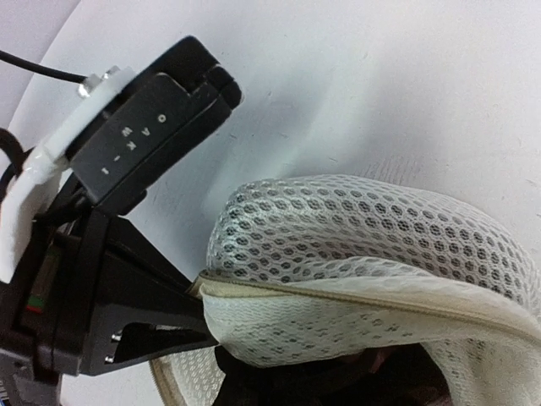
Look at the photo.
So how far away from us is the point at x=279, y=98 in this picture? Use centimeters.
16.7
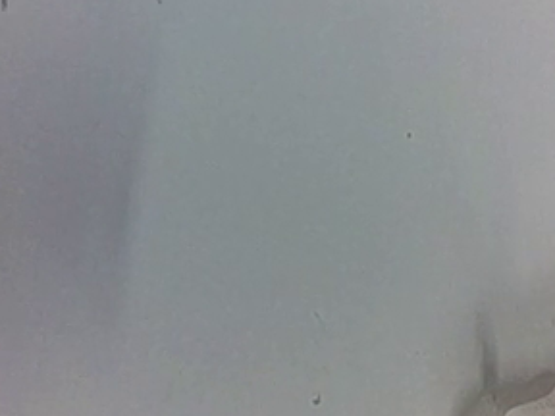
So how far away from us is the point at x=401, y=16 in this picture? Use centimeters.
39.0
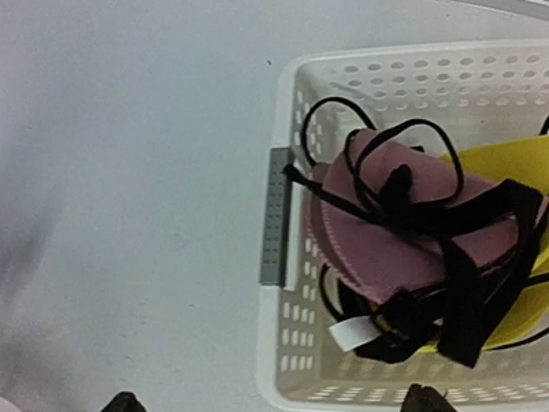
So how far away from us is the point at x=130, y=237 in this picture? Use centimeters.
37.5
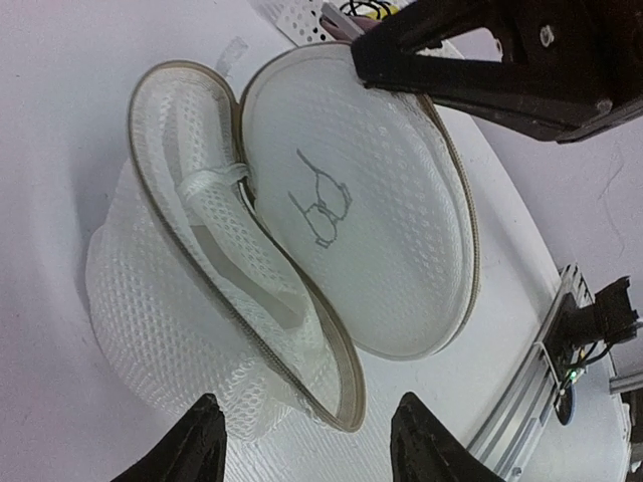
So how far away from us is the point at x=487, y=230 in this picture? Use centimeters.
45.0
